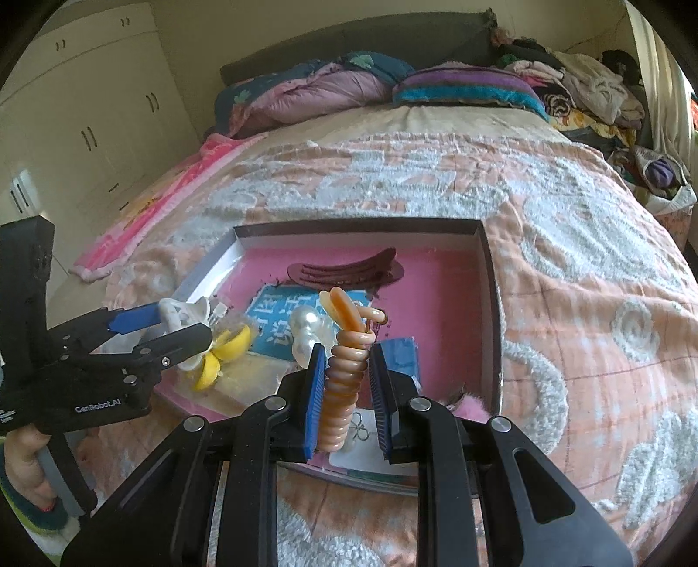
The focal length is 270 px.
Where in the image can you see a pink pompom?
(469, 404)

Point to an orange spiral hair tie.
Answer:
[347, 375]

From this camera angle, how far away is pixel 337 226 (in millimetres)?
285

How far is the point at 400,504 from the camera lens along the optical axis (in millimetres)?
119

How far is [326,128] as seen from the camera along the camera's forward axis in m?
0.827

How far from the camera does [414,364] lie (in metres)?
0.155

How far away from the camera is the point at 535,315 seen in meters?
0.177

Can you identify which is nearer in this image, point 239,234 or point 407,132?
point 239,234

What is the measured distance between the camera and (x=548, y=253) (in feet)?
0.711

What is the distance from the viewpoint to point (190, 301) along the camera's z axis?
27.0cm

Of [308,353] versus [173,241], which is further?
[173,241]

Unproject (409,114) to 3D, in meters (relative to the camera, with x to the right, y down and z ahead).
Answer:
(0.213, -0.585, 0.756)

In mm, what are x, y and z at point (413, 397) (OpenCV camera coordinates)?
(21, 35, 78)

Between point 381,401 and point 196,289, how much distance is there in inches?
10.81

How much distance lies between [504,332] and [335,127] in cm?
88.6

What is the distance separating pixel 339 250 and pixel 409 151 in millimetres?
334

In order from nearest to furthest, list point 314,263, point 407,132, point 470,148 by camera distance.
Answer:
point 314,263, point 470,148, point 407,132

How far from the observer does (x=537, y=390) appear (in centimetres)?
13.9

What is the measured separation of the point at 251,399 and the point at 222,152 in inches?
39.97
